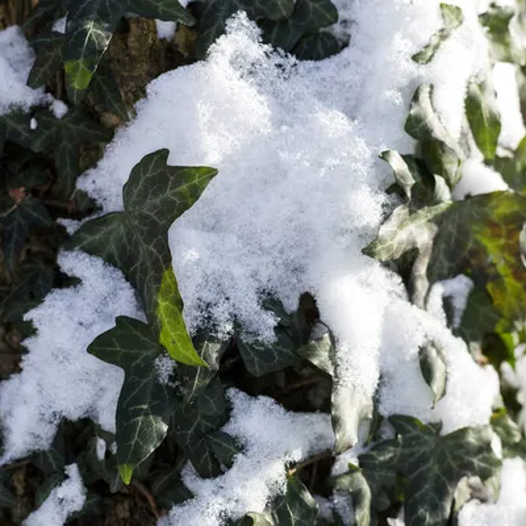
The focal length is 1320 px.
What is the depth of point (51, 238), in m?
0.422
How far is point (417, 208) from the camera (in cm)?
41.4
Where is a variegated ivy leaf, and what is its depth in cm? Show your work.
Pixel: (149, 242)
Opposite edges: (146, 155), (172, 358)
Size in pixels = √((172 − 146)² + (358 − 155)²) = 205 px
Physical size ≈ 6.0 cm
Depth = focal length × physical size ÷ size in pixels = 1320 × 6.0 ÷ 205 = 38.6 cm
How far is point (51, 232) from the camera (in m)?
0.422
